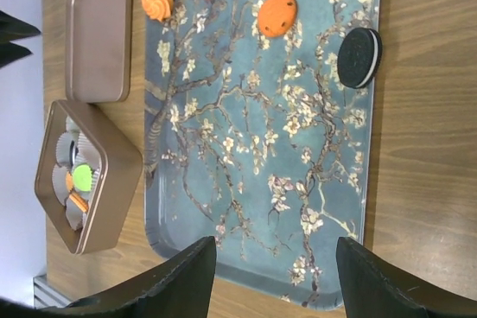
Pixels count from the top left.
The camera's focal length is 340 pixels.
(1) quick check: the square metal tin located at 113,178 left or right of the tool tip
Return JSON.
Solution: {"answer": "left"}
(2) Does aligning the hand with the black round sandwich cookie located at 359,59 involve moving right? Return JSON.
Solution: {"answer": true}
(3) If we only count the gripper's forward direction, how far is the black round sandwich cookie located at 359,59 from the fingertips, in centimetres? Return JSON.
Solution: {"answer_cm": 16.4}
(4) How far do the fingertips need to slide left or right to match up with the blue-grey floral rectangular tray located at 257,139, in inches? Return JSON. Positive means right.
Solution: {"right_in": -0.8}
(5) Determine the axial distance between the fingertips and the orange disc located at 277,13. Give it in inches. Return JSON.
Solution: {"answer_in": 9.9}
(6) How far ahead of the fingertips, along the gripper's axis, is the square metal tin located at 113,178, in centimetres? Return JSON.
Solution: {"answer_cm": 22.3}
